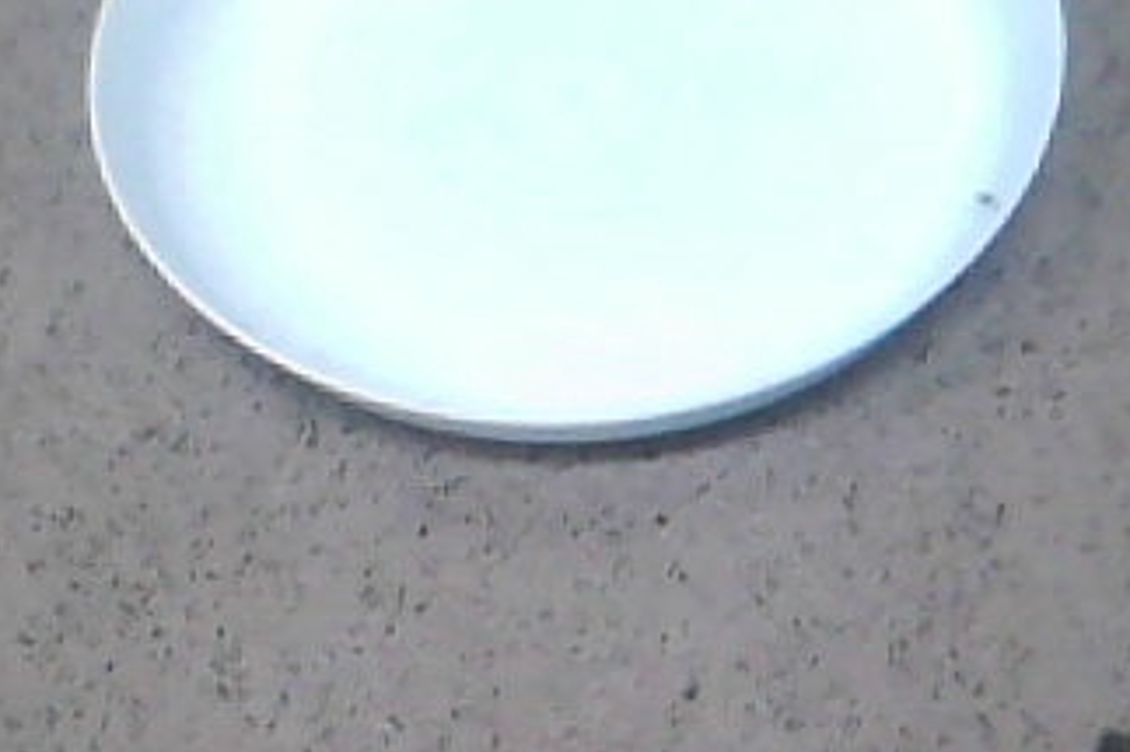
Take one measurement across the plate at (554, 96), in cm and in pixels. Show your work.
True size ≈ 17.9 cm
Edges: (92, 94), (1058, 94)
Size in the image = 1058 − 92 = 966 px
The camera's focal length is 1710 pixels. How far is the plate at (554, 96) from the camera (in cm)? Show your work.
Depth = focal length × true size / size in the image = 1710 × 17.9 / 966 = 31.7 cm
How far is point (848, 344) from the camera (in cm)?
28.8
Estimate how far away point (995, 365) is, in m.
0.304
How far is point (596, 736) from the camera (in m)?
0.271
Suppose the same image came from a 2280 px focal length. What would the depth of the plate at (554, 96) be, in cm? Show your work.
Depth = focal length × true size / size in the image = 2280 × 17.9 / 966 = 42.2 cm
